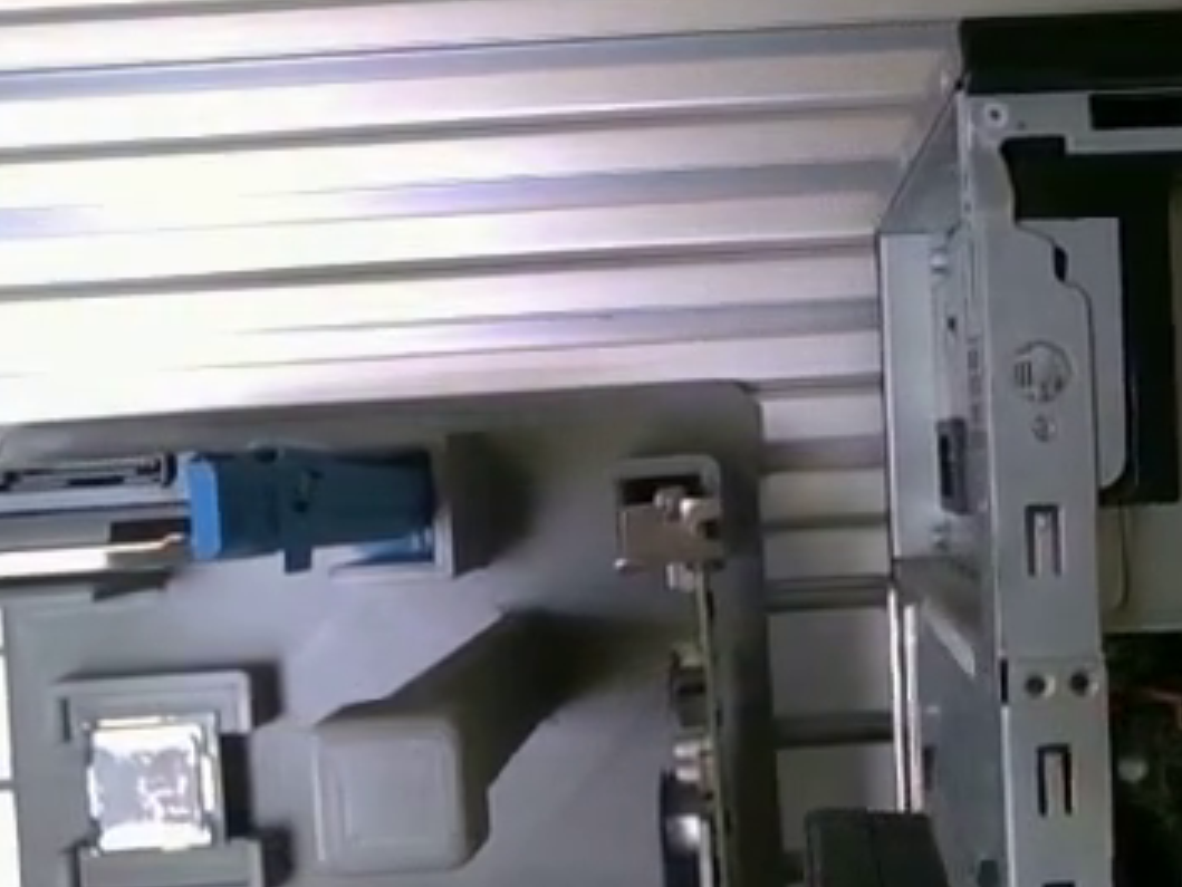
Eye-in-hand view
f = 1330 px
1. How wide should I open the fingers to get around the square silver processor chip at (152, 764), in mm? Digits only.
37
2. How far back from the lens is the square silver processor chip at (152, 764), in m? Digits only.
0.360
